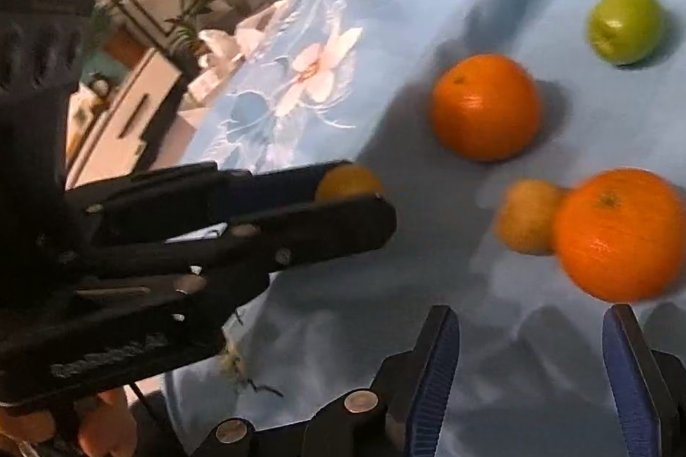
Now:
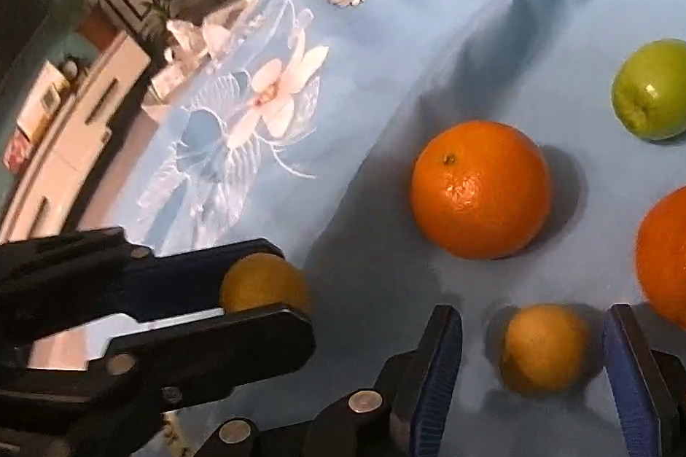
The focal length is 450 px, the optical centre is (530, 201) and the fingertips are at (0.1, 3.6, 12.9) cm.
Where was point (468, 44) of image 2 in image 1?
[474, 11]
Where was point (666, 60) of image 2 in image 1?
[625, 0]
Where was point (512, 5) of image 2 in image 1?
out of view
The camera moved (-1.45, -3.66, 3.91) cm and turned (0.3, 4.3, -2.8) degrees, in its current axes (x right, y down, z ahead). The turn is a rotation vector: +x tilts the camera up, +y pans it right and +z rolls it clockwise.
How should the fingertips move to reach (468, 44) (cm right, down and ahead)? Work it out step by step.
Same point in image 1: (474, 11)
Lens distortion: too large to triangulate
Estimated depth ≈ 17.4 cm
Right of the camera ≈ -2.5 cm
Down from the camera ≈ -6.4 cm
Offset = (right, down, depth) − fingertips = (-2.5, -6.4, 17.4) − (0.1, 3.6, 12.9) = (-2.6, -10.0, 4.5) cm
Between the fingers? no
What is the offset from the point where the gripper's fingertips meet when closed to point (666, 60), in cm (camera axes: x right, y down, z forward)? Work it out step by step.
Same point in image 1: (625, 0)
Lens distortion: noticeable, but triangulation still works here
Corrected for the turn = (625, 0) rotated by (-0.3, -4.3, 2.8) degrees = (599, 10)
Shift in x = 599 − 666 = -67 px
Pixels from centre = 599 − 530 = 69 px
Depth = (focal length × move right − pixels from centre × move ahead) / shift = (450 × (-1.45) − 69 × 3.91) / (-67) = (-652.5 − 269.79) / (-67) = -922.29 / (-67) = 13.8 cm
Right of the camera ≈ 4.5 cm
Down from the camera ≈ -4.6 cm
Offset = (right, down, depth) − fingertips = (4.5, -4.6, 13.8) − (0.1, 3.6, 12.9) = (4.4, -8.2, 0.9) cm
Between the fingers? no
